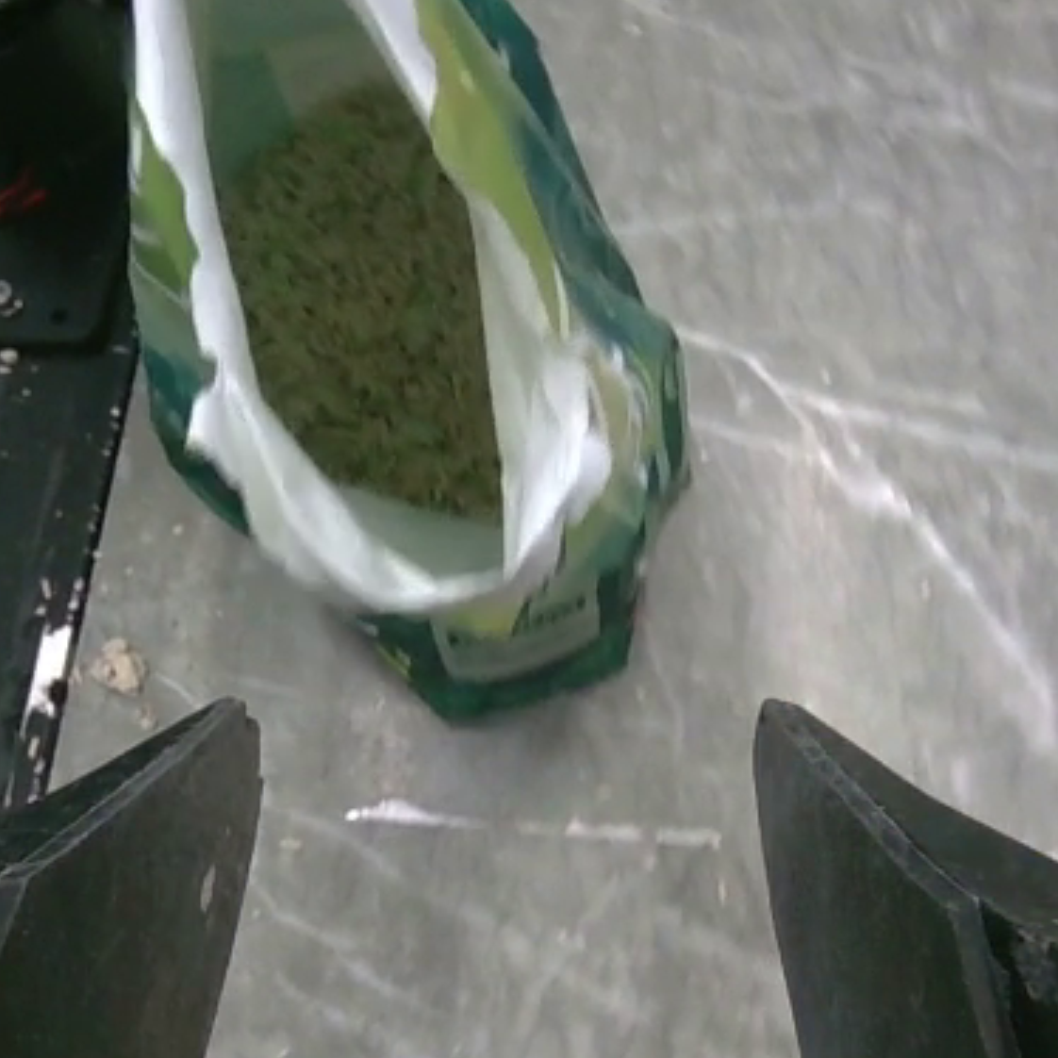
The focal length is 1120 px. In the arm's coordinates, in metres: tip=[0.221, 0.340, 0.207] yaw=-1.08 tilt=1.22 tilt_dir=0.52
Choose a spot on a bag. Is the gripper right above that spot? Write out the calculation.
Bag: at (233, 66)
Going straight down, the gripper lands at: (582, 876)
Offset right in the image ≈ -0.085 m
Offset up in the image ≈ 0.200 m
Image right, in the arm's axes = (cos(yaw), sin(yaw)) = (cos(-1.08), sin(-1.08)) = (0.471, -0.882)
Image up, in the arm's axes = (-sin(yaw), cos(yaw)) = (0.882, 0.471)
Move = offset right × image right + offset up × image up = -0.085 × (0.471, -0.882) + 0.200 × (0.882, 0.471) = (0.136, 0.169) m
Target = tip + move = (0.221, 0.340) + (0.136, 0.169) = (0.357, 0.509) m
Length of the move = √(0.136² + 0.169²) = 0.217 m
Lined up (within 0.02 m)? 0.217 ≥ 0.02, so no
